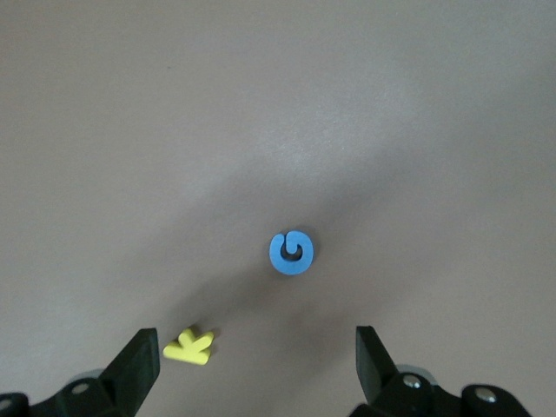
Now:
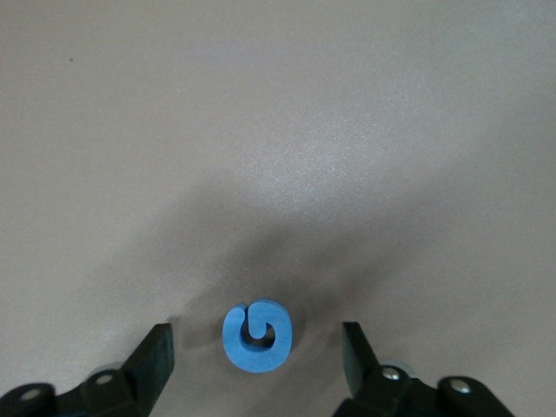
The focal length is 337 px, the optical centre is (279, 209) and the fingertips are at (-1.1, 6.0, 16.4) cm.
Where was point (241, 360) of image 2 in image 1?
[280, 267]
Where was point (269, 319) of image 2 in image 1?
[299, 242]
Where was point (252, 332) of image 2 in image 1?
[288, 249]
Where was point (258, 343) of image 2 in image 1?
[292, 257]
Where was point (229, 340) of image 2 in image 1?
[274, 255]
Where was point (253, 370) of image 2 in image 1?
[288, 273]
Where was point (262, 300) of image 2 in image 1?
[295, 230]
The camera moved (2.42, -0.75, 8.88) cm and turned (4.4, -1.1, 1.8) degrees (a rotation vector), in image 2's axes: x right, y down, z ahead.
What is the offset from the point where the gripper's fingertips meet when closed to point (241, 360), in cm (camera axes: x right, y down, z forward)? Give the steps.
Same point in image 1: (280, 267)
Lens distortion: small
Without the rotation = (280, 267) rotated by (-4.4, 1.1, -1.8) degrees = (289, 294)
Parallax in y = 294 − 360 = -66 px
Pixels from centre = 294 − 209 = 85 px
Depth = (focal length × move down − pixels from centre × move ahead) ÷ parallax = (337 × (-0.75) − 85 × 8.88) ÷ (-66) = (-252.75 − 754.8) ÷ (-66) = -1007.55 ÷ (-66) = 15.3 cm
Right of the camera = (x − centre x) × depth ÷ focal length = (241 − 279) × 15.3 ÷ 337 = -1.7 cm
Down from the camera = (y − centre y) × depth ÷ focal length = (360 − 209) × 15.3 ÷ 337 = 6.9 cm
Offset = (right, down, depth) − fingertips = (-1.7, 6.9, 15.3) − (-1.1, 6.0, 16.4) = (-0.6, 0.9, -1.1) cm
Between the fingers? yes
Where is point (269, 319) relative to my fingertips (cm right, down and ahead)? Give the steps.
Same point in image 1: (299, 242)
Lens distortion: small
Without the rotation = (299, 242) rotated by (-4.4, 1.1, -1.8) degrees = (307, 268)
Parallax in y = 268 − 319 = -51 px
Pixels from centre = 268 − 209 = 59 px
Depth = (focal length × move down − pixels from centre × move ahead) ÷ parallax = (337 × (-0.75) − 59 × 8.88) ÷ (-51) = (-252.75 − 523.92) ÷ (-51) = -776.67 ÷ (-51) = 15.2 cm
Right of the camera = (x − centre x) × depth ÷ focal length = (269 − 279) × 15.2 ÷ 337 = -0.5 cm
Down from the camera = (y − centre y) × depth ÷ focal length = (319 − 209) × 15.2 ÷ 337 = 5.0 cm
Offset = (right, down, depth) − fingertips = (-0.5, 5.0, 15.2) − (-1.1, 6.0, 16.4) = (0.6, -1.0, -1.2) cm
Between the fingers? maybe
